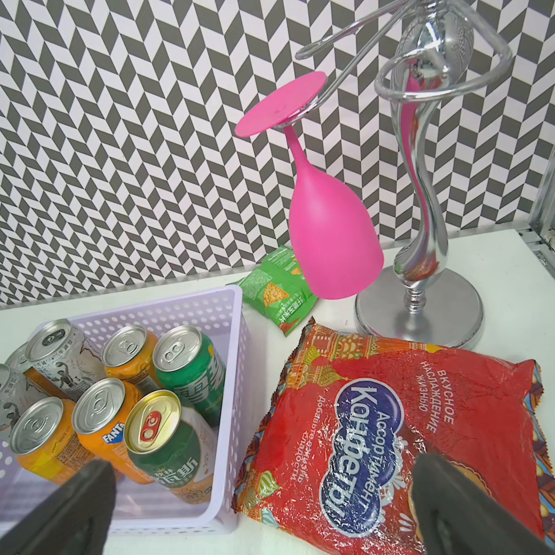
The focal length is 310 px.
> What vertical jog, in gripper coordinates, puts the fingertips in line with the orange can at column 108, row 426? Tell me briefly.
The gripper should go 14.2cm down.
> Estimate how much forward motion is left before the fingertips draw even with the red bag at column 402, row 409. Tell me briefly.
Roughly 14.9cm ahead of the tips.
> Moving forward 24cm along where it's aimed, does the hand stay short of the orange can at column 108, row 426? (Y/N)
N
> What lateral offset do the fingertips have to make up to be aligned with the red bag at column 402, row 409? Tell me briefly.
14.1cm to the right or so.
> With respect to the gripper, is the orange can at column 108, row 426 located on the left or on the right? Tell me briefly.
It's left for the orange can at column 108, row 426.
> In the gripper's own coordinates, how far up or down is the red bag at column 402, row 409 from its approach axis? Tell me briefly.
Go 12.9cm down.
